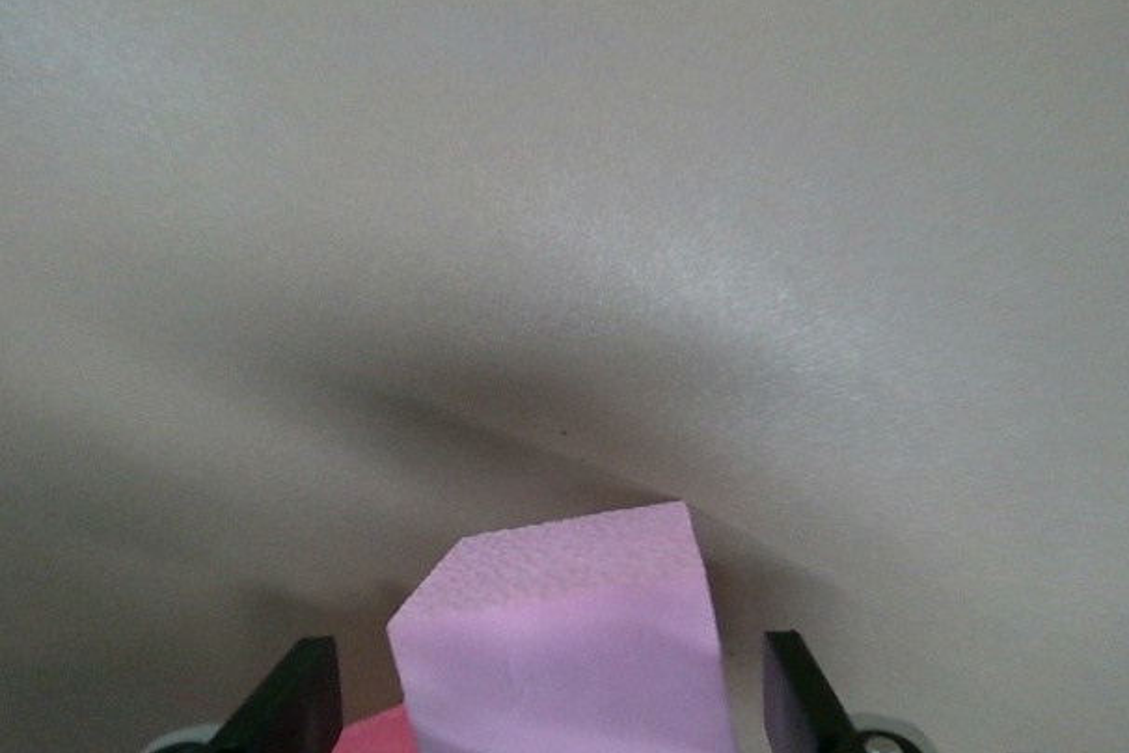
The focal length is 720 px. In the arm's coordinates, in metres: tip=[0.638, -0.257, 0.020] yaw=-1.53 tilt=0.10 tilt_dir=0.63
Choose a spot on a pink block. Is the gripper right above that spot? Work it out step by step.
Pink block: at (556, 649)
Going straight down, the gripper lands at: (553, 645)
Gap right in the image ≈ 0.004 m
Gap up in the image ≈ 0.012 m
Image right, in the arm's axes = (cos(yaw), sin(yaw)) = (cos(-1.53), sin(-1.53)) = (0.041, -0.999)
Image up, in the arm's axes = (-sin(yaw), cos(yaw)) = (0.999, 0.041)
Move = gap right × image right + gap up × image up = 0.004 × (0.041, -0.999) + 0.012 × (0.999, 0.041) = (0.012, -0.004) m
New position = tip + move = (0.638, -0.257) + (0.012, -0.004) = (0.650, -0.261) m
Distance to move = √(0.012² + (-0.004)²) = 0.013 m
Lined up (within 0.02 m)? 0.013 < 0.02, so yes
